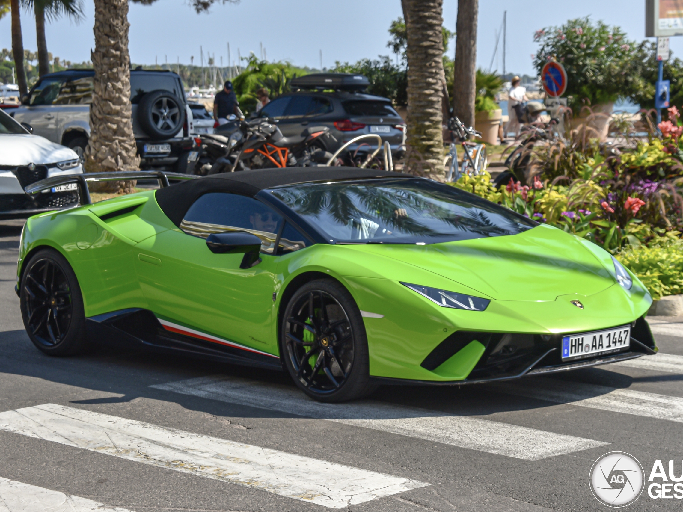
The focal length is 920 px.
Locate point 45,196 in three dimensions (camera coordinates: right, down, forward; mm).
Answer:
(-4083, -815, 12774)

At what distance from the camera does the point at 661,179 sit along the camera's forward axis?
9526 millimetres

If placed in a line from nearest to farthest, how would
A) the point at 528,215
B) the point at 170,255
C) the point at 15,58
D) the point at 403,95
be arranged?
1. the point at 170,255
2. the point at 528,215
3. the point at 403,95
4. the point at 15,58

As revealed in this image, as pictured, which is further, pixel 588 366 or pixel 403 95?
pixel 403 95

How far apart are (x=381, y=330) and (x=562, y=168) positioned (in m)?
6.29

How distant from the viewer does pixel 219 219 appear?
5.79 m

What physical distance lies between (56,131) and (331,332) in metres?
14.1

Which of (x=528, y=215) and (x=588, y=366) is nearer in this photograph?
(x=588, y=366)

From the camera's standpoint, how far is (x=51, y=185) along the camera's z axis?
6.85 meters

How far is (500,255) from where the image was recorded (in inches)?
207

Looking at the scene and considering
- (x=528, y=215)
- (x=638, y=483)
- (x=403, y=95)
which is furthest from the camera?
(x=403, y=95)

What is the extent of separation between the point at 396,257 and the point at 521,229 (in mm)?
1290

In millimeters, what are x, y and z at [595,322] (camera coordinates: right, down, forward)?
(1330, 350, 4831)

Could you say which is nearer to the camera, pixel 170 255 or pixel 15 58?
pixel 170 255

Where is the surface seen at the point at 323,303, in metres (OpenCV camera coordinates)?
(-0.10, 0.26, 4.97)

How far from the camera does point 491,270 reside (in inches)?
197

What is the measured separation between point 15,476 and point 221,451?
91cm

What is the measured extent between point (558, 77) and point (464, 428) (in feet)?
50.7

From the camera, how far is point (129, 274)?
607cm

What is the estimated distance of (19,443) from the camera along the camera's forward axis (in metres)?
4.56

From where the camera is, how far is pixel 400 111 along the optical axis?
2934 centimetres

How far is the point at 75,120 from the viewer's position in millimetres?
17583

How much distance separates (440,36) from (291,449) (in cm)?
949
